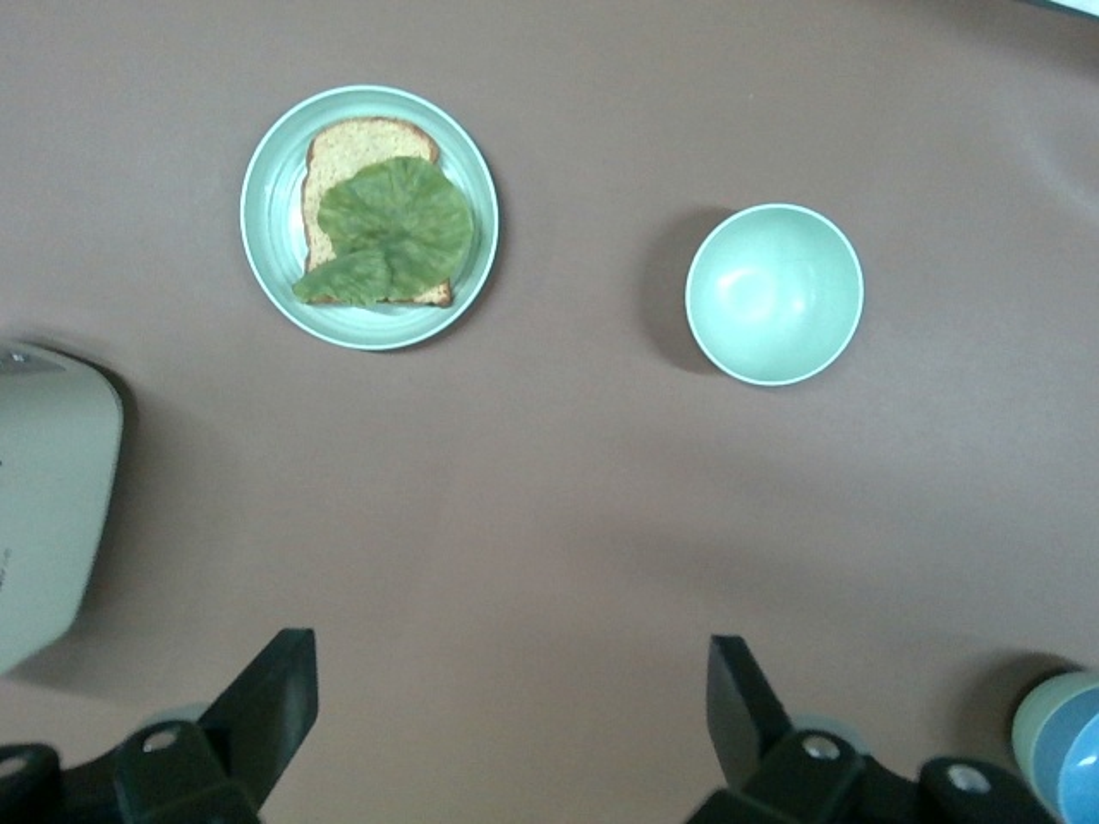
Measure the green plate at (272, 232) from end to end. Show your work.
True size ≈ 20.1 cm
Edge pixels: (370, 86), (370, 349)
Size in pixels = 349 - 86 = 263 px
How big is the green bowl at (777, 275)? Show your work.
True size ≈ 13.7 cm
Edge pixels: (774, 205), (774, 385)
Size in pixels = 385 - 205 = 180 px
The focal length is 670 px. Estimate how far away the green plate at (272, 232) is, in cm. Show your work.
Distance from the camera = focal length * true size / size in pixels = 670 * 20.1 / 263 = 51.2 cm
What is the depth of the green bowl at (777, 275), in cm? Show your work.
Distance from the camera = focal length * true size / size in pixels = 670 * 13.7 / 180 = 51.0 cm
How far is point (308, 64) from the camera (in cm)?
52.2
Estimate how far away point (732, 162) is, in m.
0.54
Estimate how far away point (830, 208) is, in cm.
54.5
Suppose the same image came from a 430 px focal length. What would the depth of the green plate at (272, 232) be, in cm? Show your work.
Distance from the camera = focal length * true size / size in pixels = 430 * 20.1 / 263 = 32.9 cm
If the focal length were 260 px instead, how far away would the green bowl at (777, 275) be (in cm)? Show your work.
Distance from the camera = focal length * true size / size in pixels = 260 * 13.7 / 180 = 19.8 cm
